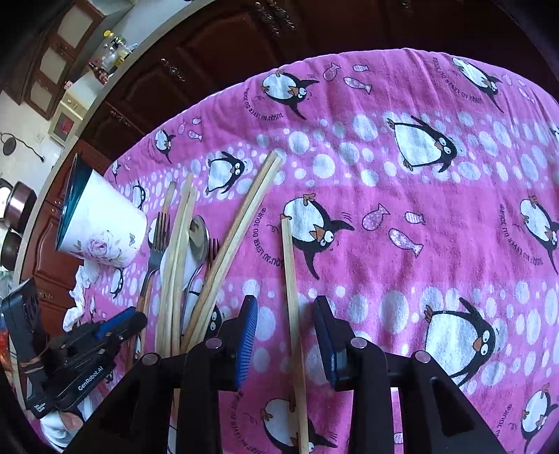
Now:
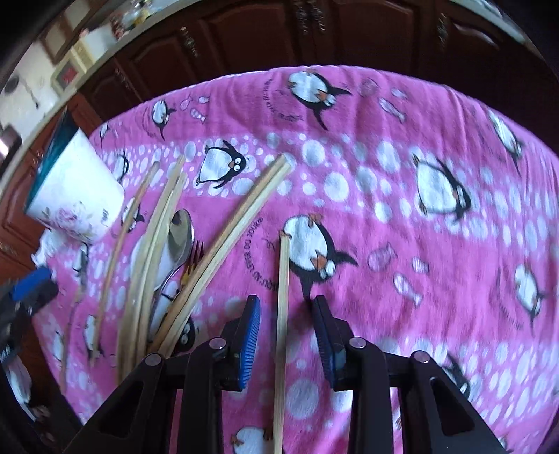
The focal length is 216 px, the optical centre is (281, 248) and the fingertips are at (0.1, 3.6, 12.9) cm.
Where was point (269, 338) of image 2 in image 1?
[283, 310]
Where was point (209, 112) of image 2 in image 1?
[204, 130]
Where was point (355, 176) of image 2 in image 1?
[338, 152]
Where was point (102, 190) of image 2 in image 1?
[125, 217]
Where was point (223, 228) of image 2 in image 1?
[232, 224]
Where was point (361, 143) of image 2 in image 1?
[337, 122]
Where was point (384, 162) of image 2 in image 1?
[362, 133]
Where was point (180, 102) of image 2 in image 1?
[177, 128]
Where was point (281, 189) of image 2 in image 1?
[276, 180]
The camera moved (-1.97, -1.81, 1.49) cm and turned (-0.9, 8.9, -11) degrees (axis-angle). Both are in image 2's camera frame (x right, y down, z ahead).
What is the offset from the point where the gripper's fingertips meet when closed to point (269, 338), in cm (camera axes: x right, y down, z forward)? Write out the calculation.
Same point in image 1: (283, 310)
Lens distortion: too large to triangulate
Estimated depth ≈ 11.9 cm
Right of the camera ≈ -0.7 cm
Down from the camera ≈ 5.3 cm
Offset = (right, down, depth) - fingertips = (-0.7, 5.3, 11.9) - (0.1, 3.6, 12.9) = (-0.8, 1.7, -1.0) cm
Is that point where the fingertips would close? maybe
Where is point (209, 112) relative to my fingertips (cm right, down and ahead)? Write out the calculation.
Same point in image 1: (204, 130)
Lens distortion: too large to triangulate
Estimated depth ≈ 18.5 cm
Right of the camera ≈ -7.6 cm
Down from the camera ≈ -14.2 cm
Offset = (right, down, depth) - fingertips = (-7.6, -14.2, 18.5) - (0.1, 3.6, 12.9) = (-7.7, -17.8, 5.6) cm
Is that point where the fingertips would close? no
